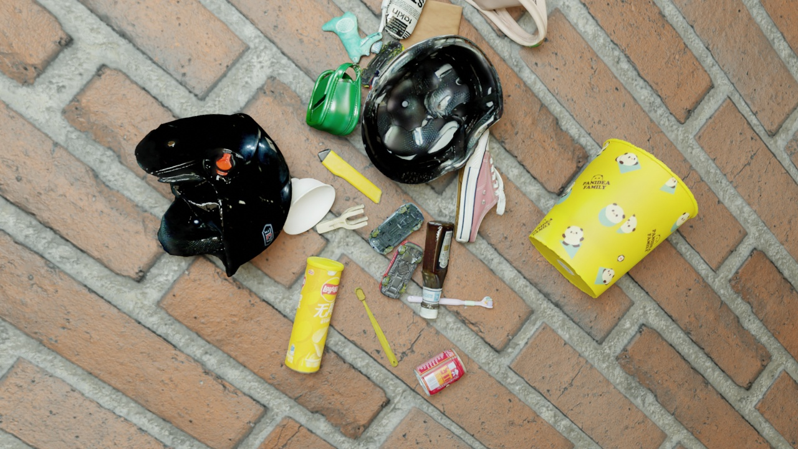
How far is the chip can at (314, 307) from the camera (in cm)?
109.7
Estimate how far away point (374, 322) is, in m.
1.16
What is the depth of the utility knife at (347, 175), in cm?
110.1
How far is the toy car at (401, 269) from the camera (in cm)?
114.3
